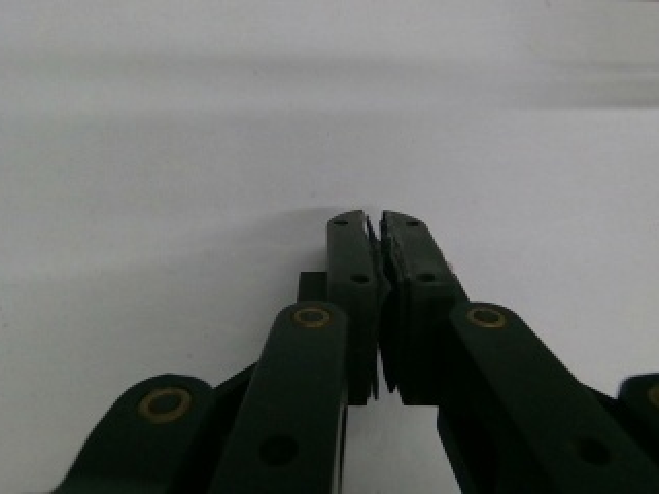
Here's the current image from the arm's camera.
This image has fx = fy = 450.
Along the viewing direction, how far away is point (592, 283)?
0.128 metres

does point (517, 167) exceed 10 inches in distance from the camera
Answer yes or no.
No

